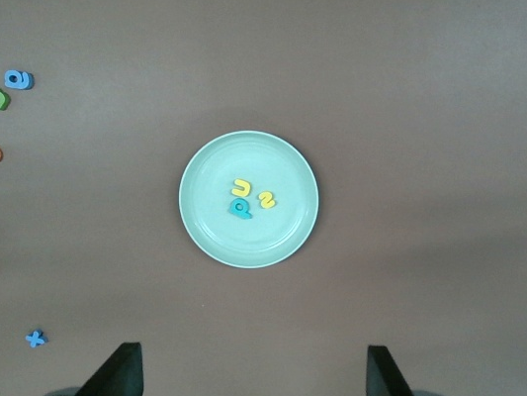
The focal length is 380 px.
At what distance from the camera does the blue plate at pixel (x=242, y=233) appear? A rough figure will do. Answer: 57 cm
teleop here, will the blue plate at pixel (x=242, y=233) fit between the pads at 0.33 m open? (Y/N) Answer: Y
